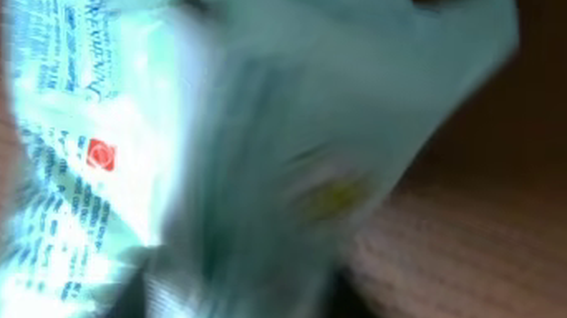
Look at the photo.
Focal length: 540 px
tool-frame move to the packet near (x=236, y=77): 0 cm right, 4 cm up, 0 cm forward
